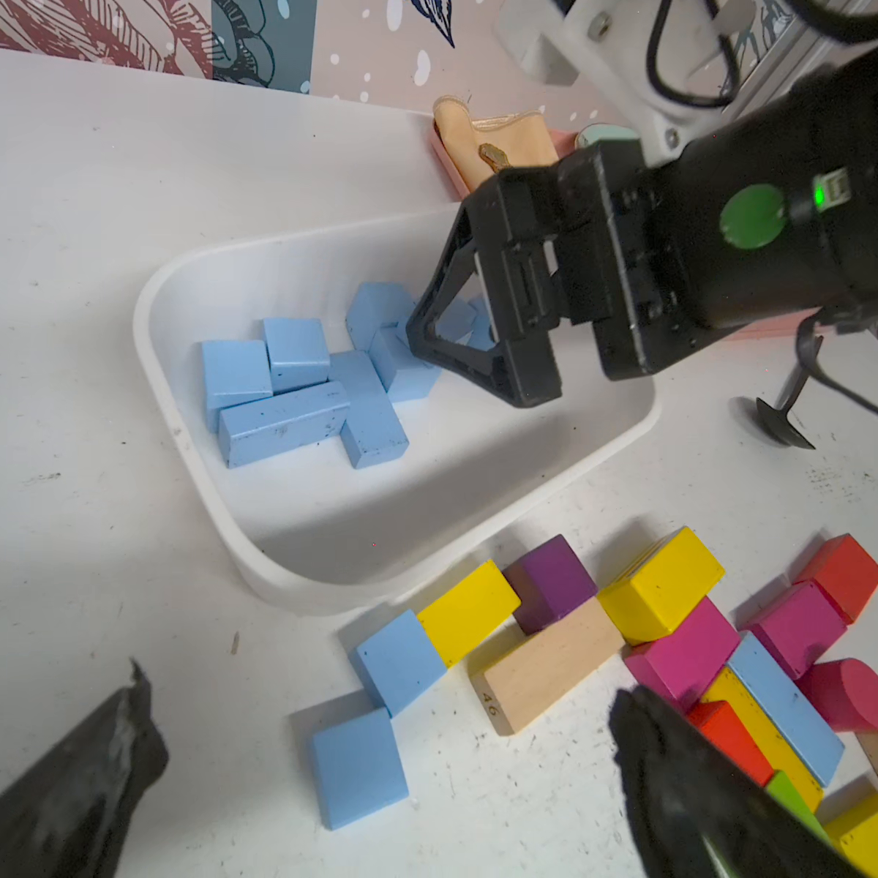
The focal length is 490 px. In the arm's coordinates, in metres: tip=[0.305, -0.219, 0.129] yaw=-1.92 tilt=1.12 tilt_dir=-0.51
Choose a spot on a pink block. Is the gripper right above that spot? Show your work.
Pink block: at (682, 657)
Where the gripper would land: (287, 757)
Gap right in the picture ~ 0.185 m
Gap up in the picture ~ 0.040 m
Picture right, in the arm's axes = (cos(yaw), sin(yaw)) = (cos(-1.92), sin(-1.92)) = (-0.342, -0.940)
Picture up, in the arm's axes = (-sin(yaw), cos(yaw)) = (0.940, -0.342)
Move = gap right * picture right + gap up * picture up = 0.185 * (-0.342, -0.940) + 0.040 * (0.940, -0.342) = (-0.026, -0.188) m
Goal = tip + move = (0.305, -0.219) + (-0.026, -0.188) = (0.279, -0.407) m
Length of the move = sqrt((-0.026)**2 + (-0.188)**2) = 0.190 m
Lined up (within 0.02 m)? 0.190 >= 0.02, so no
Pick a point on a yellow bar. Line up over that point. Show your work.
Yellow bar: at (744, 707)
Where the gripper would land: (287, 757)
Gap right in the picture ~ 0.214 m
Gap up in the picture ~ 0.020 m
Picture right, in the arm's axes = (cos(yaw), sin(yaw)) = (cos(-1.92), sin(-1.92)) = (-0.342, -0.940)
Picture up, in the arm's axes = (-sin(yaw), cos(yaw)) = (0.940, -0.342)
Move = gap right * picture right + gap up * picture up = 0.214 * (-0.342, -0.940) + 0.020 * (0.940, -0.342) = (-0.054, -0.208) m
Goal = tip + move = (0.305, -0.219) + (-0.054, -0.208) = (0.251, -0.427) m
Length of the move = sqrt((-0.054)**2 + (-0.208)**2) = 0.215 m
Lined up to begin with (within 0.02 m)? 0.215 >= 0.02, so no
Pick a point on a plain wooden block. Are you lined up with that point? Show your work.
Plain wooden block: at (546, 669)
Where the gripper would land: (287, 757)
Gap right in the picture ~ 0.109 m
Gap up in the picture ~ 0.032 m
Picture right, in the arm's axes = (cos(yaw), sin(yaw)) = (cos(-1.92), sin(-1.92)) = (-0.342, -0.940)
Picture up, in the arm's axes = (-sin(yaw), cos(yaw)) = (0.940, -0.342)
Move = gap right * picture right + gap up * picture up = 0.109 * (-0.342, -0.940) + 0.032 * (0.940, -0.342) = (-0.007, -0.113) m
Goal = tip + move = (0.305, -0.219) + (-0.007, -0.113) = (0.298, -0.332) m
Length of the move = sqrt((-0.007)**2 + (-0.113)**2) = 0.113 m
Lined up (within 0.02 m)? 0.113 >= 0.02, so no
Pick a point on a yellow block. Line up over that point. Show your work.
Yellow block: at (467, 612)
Where the gripper would land: (287, 757)
Gap right in the picture ~ 0.074 m
Gap up in the picture ~ 0.053 m
Picture right, in the arm's axes = (cos(yaw), sin(yaw)) = (cos(-1.92), sin(-1.92)) = (-0.342, -0.940)
Picture up, in the arm's axes = (-sin(yaw), cos(yaw)) = (0.940, -0.342)
Move = gap right * picture right + gap up * picture up = 0.074 * (-0.342, -0.940) + 0.053 * (0.940, -0.342) = (0.025, -0.088) m
Goal = tip + move = (0.305, -0.219) + (0.025, -0.088) = (0.330, -0.307) m
Length of the move = sqrt(0.025**2 + (-0.088)**2) = 0.091 m
Lined up to begin with (within 0.02 m)? 0.091 >= 0.02, so no
